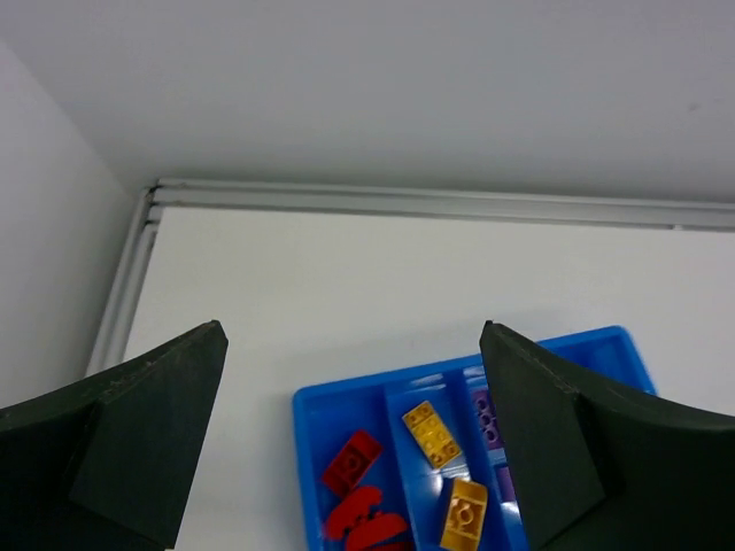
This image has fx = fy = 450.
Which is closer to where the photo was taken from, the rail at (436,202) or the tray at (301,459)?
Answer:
the tray
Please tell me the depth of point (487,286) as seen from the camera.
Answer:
about 56.5 cm
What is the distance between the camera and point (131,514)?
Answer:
about 9.2 cm
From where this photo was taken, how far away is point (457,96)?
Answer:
about 50.4 cm
